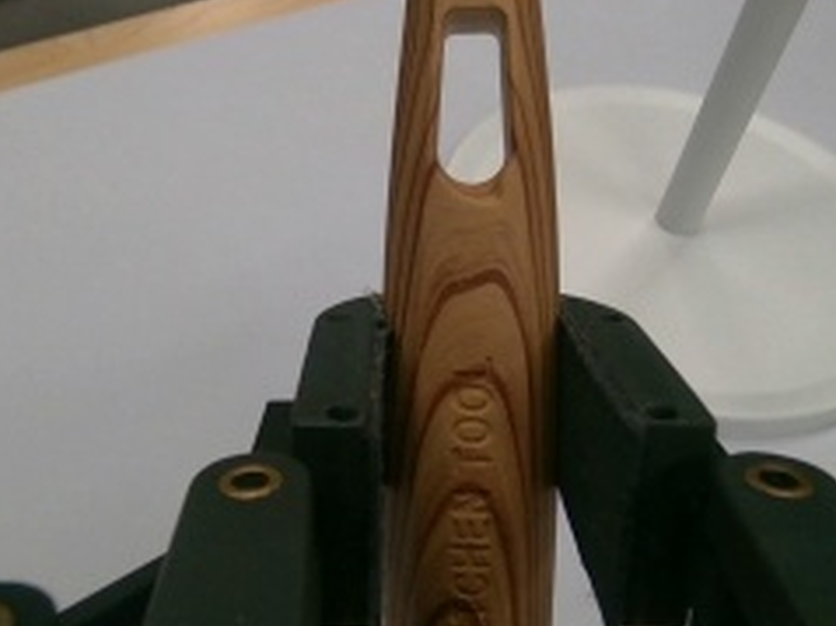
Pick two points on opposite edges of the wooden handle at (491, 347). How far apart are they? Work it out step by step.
Physical span ≈ 2.0 cm
Edge pixels: (393, 347), (554, 347)
Span in the image = 554 − 393 = 161 px
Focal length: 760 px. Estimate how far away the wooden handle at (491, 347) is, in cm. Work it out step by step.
Distance from the camera = focal length × physical span ÷ span in the image = 760 × 2.0 ÷ 161 = 9.4 cm
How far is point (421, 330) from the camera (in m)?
0.096
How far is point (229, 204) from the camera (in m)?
0.337
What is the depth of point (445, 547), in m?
0.093
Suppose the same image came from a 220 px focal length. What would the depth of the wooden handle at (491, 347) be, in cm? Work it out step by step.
Distance from the camera = focal length × physical span ÷ span in the image = 220 × 2.0 ÷ 161 = 2.7 cm
